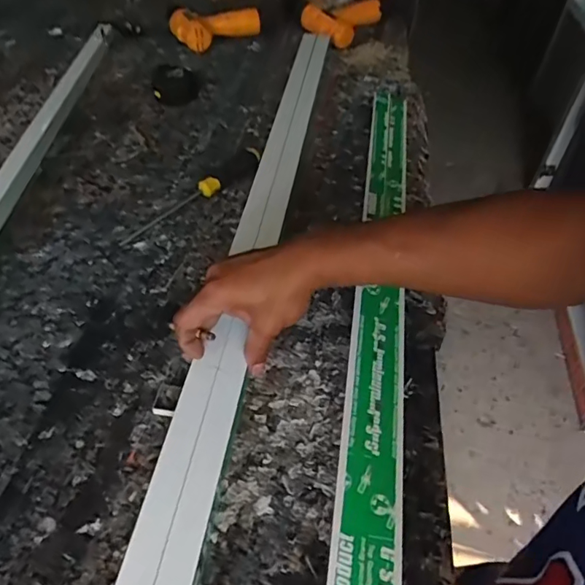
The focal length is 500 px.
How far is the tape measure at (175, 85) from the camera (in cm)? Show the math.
Endpoints: (151, 85), (200, 85)
True size ≈ 7.8 cm
Size in pixels = 200 - 151 = 49 px
Depth = focal length × true size / size in pixels = 500 × 7.8 / 49 = 79.6 cm
